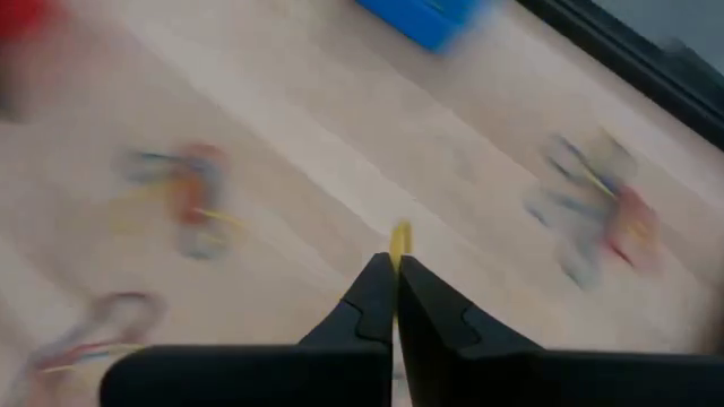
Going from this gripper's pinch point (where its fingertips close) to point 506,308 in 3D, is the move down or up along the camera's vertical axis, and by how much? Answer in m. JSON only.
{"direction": "down", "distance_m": 0.071}

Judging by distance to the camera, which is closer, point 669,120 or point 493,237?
point 493,237

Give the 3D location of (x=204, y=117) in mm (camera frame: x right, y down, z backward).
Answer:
(-147, -81, -335)

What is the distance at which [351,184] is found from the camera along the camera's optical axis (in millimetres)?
333

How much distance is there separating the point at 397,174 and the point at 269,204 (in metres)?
0.118

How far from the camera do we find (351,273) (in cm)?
31.3

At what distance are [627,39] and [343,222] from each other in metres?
0.356

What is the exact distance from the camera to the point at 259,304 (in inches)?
11.84

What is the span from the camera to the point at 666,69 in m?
0.378

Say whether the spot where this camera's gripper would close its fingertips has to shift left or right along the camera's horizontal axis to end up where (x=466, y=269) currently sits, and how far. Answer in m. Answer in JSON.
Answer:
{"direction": "right", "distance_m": 0.079}

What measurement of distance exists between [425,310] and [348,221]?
254 mm

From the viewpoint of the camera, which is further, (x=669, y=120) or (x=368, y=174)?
(x=669, y=120)

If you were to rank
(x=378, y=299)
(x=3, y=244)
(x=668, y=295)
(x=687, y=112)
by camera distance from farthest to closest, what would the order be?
(x=687, y=112), (x=668, y=295), (x=3, y=244), (x=378, y=299)

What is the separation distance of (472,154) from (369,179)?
4.06 inches

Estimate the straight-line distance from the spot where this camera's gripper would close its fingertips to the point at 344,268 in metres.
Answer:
0.210

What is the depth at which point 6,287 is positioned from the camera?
286 mm

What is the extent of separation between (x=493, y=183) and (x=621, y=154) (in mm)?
141

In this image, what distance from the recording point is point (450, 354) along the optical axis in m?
0.060

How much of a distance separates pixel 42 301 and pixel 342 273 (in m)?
0.237

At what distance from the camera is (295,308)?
0.302 metres

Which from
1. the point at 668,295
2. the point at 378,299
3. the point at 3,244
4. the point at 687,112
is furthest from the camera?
the point at 687,112

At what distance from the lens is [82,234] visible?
30.1cm

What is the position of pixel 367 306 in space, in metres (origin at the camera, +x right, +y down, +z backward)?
(0.000, 0.020, -0.071)

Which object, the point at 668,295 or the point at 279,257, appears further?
the point at 668,295

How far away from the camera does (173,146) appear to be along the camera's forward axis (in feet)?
1.070

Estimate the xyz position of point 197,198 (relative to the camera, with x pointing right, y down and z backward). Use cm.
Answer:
(-14.5, -0.6, -31.7)

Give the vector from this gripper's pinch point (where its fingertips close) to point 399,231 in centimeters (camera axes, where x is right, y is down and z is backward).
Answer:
(2.1, 0.5, -21.7)
